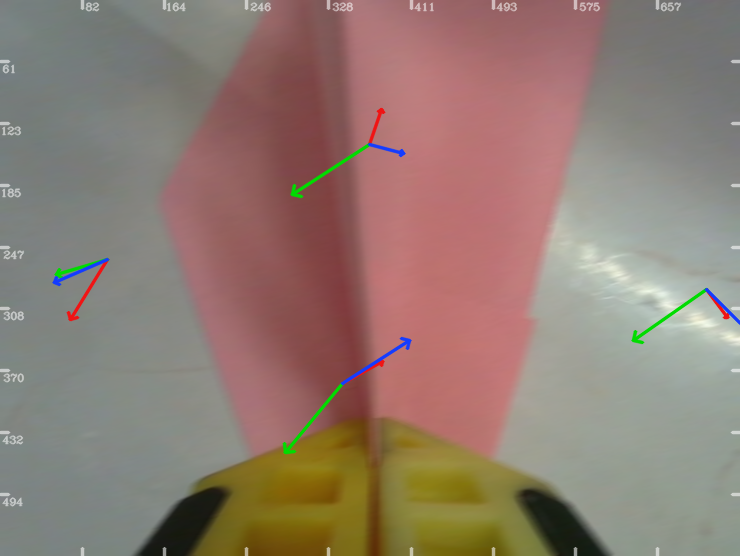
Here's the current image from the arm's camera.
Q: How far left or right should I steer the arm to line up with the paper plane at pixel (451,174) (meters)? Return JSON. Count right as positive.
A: {"right_m": 0.020}
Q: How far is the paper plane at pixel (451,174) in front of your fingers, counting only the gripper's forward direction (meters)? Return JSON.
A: {"answer_m": 0.048}
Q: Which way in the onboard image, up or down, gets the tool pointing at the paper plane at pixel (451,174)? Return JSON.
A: {"answer": "up"}
